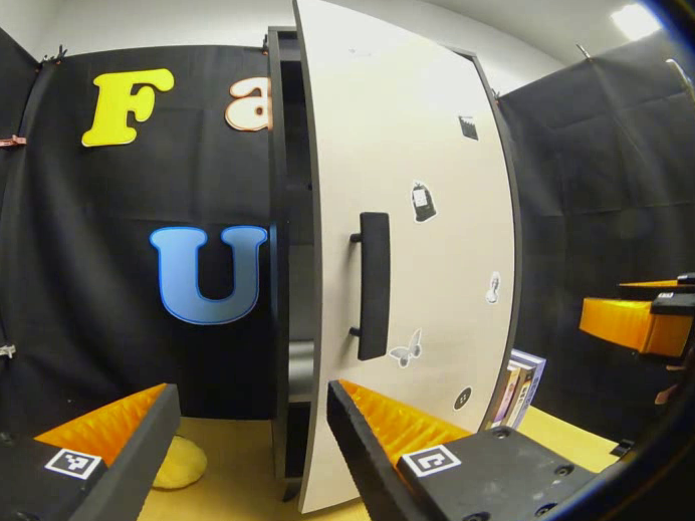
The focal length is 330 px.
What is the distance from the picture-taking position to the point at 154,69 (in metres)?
0.725

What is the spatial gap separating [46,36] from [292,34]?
47.33 inches

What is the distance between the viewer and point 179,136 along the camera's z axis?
2.538ft

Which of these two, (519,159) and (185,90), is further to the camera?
(519,159)

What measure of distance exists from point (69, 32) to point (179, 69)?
0.609 meters

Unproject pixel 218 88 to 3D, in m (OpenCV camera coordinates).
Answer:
(-0.374, -0.622, 0.821)

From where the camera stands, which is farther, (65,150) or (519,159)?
(519,159)

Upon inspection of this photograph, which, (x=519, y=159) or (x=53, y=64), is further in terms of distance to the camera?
(x=519, y=159)

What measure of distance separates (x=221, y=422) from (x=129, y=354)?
350mm

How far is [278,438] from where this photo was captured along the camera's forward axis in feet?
1.416

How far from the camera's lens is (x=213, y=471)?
1.762 feet

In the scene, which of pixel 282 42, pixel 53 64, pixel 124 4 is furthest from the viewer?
pixel 124 4

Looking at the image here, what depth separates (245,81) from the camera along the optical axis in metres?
0.851

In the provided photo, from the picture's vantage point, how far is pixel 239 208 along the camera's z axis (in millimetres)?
840

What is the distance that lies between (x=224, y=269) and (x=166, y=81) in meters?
0.711

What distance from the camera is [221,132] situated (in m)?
0.825

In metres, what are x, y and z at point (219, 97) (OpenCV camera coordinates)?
(-0.369, -0.581, 0.823)

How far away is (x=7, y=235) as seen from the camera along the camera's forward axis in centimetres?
51.6

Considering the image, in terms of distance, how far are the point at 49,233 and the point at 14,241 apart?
0.126m

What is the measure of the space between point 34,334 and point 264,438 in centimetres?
74.6

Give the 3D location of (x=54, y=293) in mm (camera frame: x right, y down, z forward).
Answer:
(-795, 133, 617)

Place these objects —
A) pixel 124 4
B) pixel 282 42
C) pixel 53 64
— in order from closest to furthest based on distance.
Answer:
pixel 282 42
pixel 53 64
pixel 124 4

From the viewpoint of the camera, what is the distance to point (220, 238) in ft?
2.672
